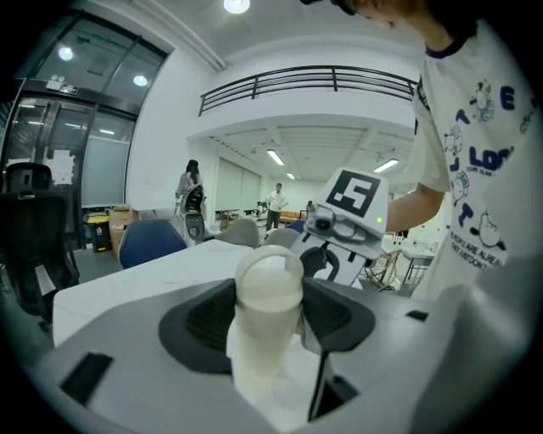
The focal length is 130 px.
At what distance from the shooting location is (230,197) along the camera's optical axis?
464.2 cm

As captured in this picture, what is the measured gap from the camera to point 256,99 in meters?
1.85

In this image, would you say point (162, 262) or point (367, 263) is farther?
point (162, 262)

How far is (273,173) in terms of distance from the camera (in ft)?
18.82

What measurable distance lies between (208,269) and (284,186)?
5.56 m

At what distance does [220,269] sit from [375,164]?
16.181 feet

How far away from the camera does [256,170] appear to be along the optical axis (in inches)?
227.56

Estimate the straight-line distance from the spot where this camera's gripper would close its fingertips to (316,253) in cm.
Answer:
8.2

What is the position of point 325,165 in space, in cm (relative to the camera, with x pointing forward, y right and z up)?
(449.4, 214.7, 199.3)

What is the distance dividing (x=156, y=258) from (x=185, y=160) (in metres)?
2.89

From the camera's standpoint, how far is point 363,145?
2176 millimetres

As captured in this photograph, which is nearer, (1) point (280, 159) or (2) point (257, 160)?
(1) point (280, 159)

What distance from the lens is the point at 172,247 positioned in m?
0.71

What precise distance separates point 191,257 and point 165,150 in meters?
2.97

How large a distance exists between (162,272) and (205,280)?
0.15m

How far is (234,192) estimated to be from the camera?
15.854ft

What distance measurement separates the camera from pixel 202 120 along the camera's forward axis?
7.586ft

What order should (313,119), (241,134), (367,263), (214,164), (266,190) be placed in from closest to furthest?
(367,263) → (313,119) → (241,134) → (214,164) → (266,190)

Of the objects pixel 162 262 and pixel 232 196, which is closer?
pixel 162 262

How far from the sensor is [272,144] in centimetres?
336.0

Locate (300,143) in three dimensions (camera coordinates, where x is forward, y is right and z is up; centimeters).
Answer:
(308.8, 83.3, 197.4)

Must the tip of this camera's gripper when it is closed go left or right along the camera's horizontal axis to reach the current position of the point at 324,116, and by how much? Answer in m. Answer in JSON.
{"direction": "right", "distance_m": 0.831}

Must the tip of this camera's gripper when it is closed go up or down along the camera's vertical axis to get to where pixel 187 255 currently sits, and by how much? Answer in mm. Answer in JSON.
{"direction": "down", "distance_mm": 99}

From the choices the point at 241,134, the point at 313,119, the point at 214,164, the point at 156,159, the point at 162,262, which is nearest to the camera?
the point at 162,262

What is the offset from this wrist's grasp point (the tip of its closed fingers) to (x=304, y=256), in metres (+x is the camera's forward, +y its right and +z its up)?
(0.054, 0.038, 0.001)

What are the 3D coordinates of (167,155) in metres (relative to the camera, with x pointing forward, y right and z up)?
(2.155, -2.187, 1.331)

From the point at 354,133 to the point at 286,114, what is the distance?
61.63 inches
